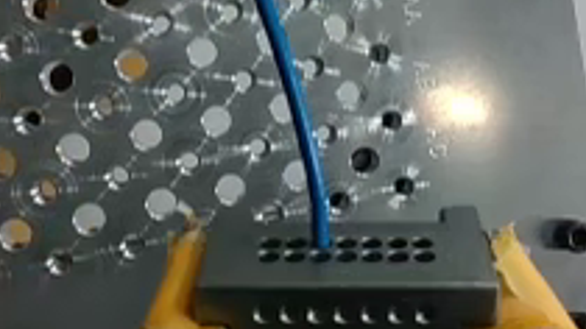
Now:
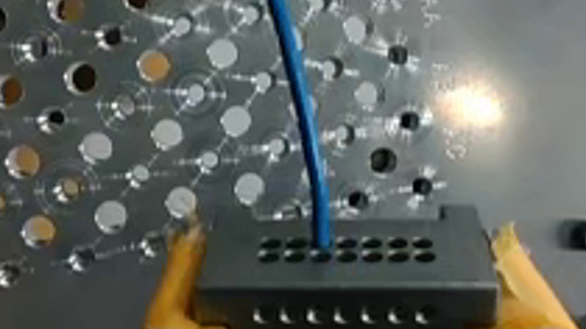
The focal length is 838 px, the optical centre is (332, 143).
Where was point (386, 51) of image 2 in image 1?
[367, 50]
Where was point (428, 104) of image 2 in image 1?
[410, 103]
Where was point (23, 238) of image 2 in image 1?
[0, 241]
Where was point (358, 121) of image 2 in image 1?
[339, 120]
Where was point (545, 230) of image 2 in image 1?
[532, 229]
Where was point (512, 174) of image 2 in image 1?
[494, 173]
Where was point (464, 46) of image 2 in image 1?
[446, 44]
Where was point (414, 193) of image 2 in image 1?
[396, 193]
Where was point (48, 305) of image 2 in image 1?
[26, 308]
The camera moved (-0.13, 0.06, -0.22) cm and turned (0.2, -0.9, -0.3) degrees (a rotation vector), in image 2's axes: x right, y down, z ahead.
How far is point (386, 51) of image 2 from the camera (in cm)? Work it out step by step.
In image 1: (367, 50)
Lens distortion: small
Without the rotation = (367, 50) rotated by (-0.2, 0.9, 0.3) degrees = (381, 53)
Parallax in x = 381 - 386 = -5 px, too small to triangulate
Depth ≈ 24.7 cm
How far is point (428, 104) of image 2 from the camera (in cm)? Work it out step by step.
In image 1: (410, 103)
Lens distortion: small
Without the rotation = (410, 103) rotated by (-0.2, 0.9, 0.3) degrees = (423, 106)
Parallax in x = 423 - 428 = -5 px, too small to triangulate
Depth ≈ 24.9 cm
